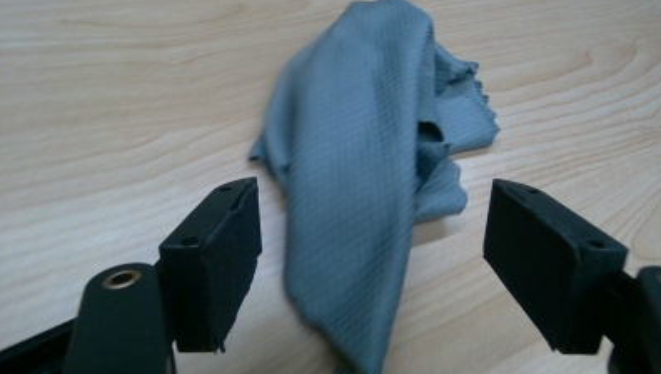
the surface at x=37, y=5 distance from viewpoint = 20cm.
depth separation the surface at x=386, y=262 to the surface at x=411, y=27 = 5cm.
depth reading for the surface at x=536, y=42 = 25cm.
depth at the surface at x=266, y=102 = 19cm.
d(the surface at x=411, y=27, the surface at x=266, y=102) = 8cm.
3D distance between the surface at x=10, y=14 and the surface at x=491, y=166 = 27cm.
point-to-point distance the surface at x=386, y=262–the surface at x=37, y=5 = 24cm.
